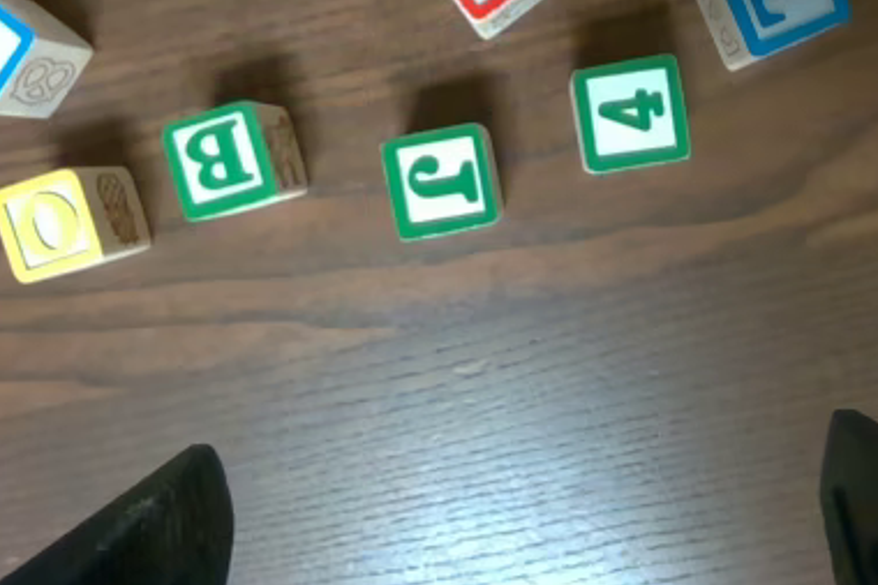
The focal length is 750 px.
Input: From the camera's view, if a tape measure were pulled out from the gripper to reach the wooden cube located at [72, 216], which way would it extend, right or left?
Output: Left.
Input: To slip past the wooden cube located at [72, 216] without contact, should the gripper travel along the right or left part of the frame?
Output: Right.
